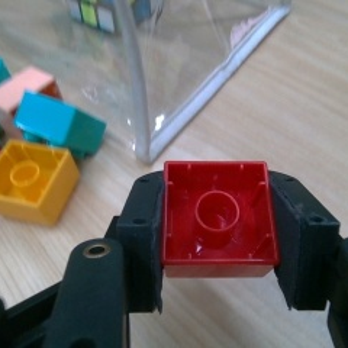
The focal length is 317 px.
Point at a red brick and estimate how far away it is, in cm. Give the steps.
Pixel: (219, 219)
Edges: (220, 161), (220, 276)
Size in the image = 276 − 161 = 115 px
Physical size ≈ 3.4 cm
Distance = focal length × physical size ÷ size in the image = 317 × 3.4 ÷ 115 = 9.4 cm
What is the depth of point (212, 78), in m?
0.212
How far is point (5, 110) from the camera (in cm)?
15.6
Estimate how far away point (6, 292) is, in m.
0.134
